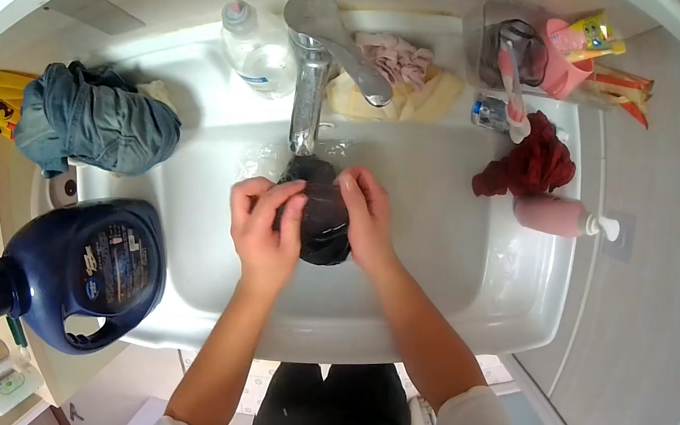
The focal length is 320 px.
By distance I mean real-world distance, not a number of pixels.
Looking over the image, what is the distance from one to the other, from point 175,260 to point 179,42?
1.087 feet

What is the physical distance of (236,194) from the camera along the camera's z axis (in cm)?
32.8

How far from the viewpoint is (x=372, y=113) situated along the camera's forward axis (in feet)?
1.225

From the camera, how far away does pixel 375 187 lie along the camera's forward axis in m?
0.373

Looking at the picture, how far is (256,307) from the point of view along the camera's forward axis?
343mm

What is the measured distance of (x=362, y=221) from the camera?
35.1 centimetres

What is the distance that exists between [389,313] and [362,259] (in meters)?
0.088

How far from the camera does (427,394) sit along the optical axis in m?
0.377

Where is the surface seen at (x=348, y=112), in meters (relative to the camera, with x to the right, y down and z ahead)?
(0.012, -0.121, 0.371)

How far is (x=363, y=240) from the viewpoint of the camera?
1.186 feet

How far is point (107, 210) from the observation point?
0.321 meters

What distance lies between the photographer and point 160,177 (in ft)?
1.381

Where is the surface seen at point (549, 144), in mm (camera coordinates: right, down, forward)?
(282, -85, 343)

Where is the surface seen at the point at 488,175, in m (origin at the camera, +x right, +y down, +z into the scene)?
(0.216, -0.051, 0.415)

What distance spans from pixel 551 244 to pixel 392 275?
28.0 cm

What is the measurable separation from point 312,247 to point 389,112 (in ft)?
0.663
